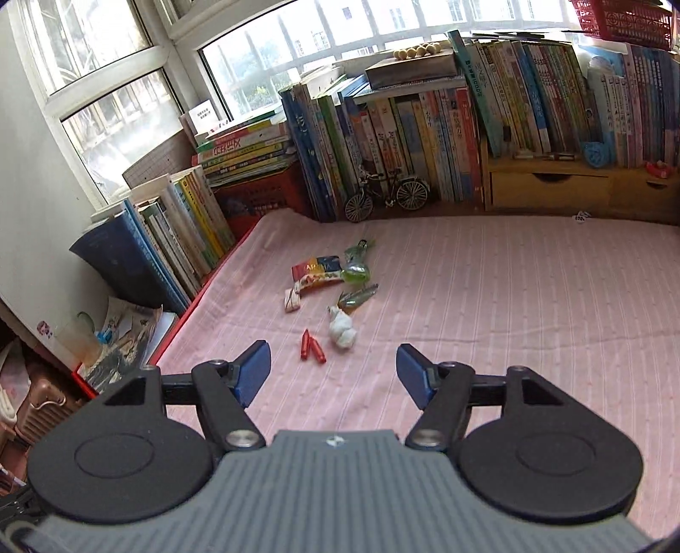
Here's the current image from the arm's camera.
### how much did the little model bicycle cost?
can't tell from the photo

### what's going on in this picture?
a two-fingered gripper faces a pink striped cloth with a few small items on it, with rows of books and windows behind.

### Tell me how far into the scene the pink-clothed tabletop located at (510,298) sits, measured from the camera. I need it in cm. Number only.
38.4

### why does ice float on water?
ice is less dense than liquid water because water expands when it freezes.

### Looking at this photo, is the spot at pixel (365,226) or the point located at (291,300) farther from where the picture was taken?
spot at pixel (365,226)

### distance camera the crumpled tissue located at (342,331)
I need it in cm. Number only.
40.9

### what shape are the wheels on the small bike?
round

